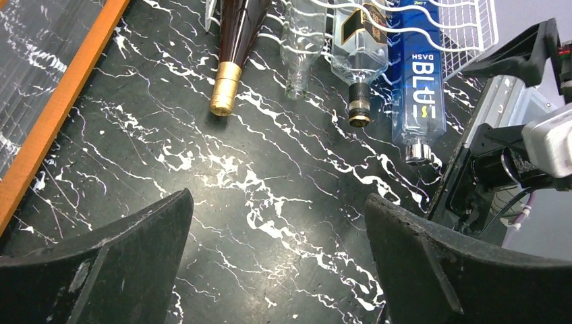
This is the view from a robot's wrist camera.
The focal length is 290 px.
**Question:** Which way should I slide the picture under the crop box to centre the rack @ (467, 16), left or right?
**Answer:** left

**Question:** If this image is rotated 90 degrees clockwise, would the gold foil cap @ (229, 72) end up below or above the gripper?
**Answer:** above

